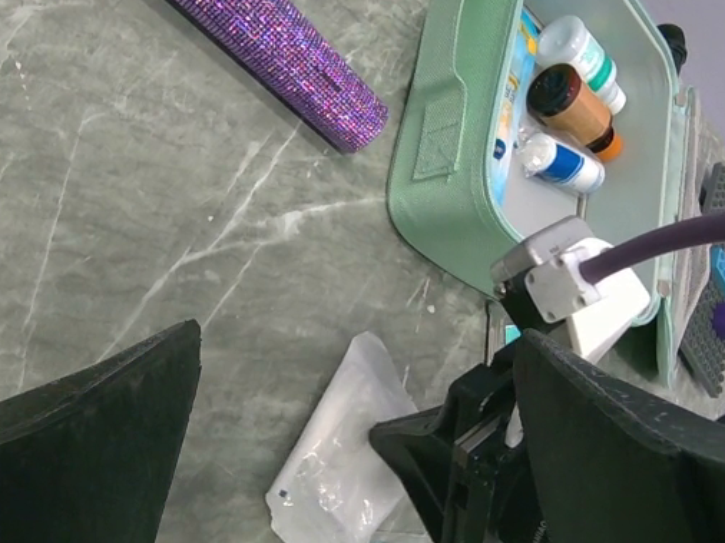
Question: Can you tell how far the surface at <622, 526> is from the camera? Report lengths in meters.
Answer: Approx. 0.082m

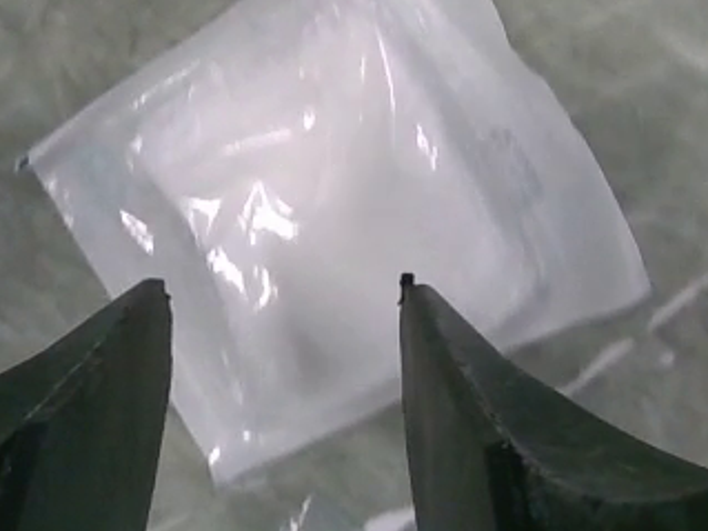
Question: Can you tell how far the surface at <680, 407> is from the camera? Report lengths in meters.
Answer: Approx. 0.198m

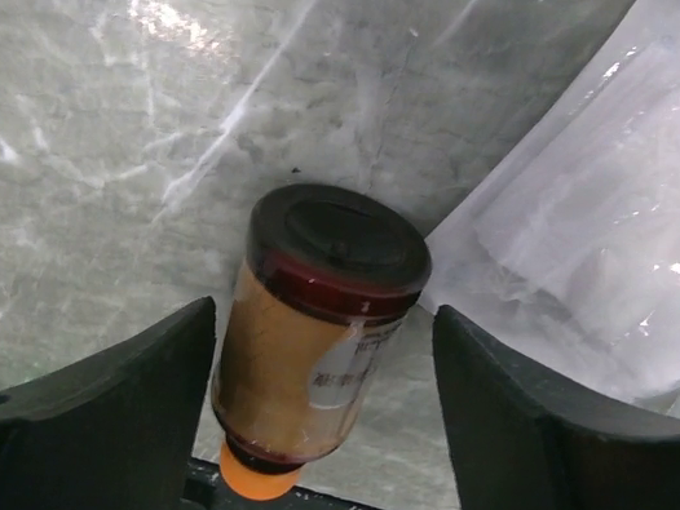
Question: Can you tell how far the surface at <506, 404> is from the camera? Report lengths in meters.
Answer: Approx. 0.082m

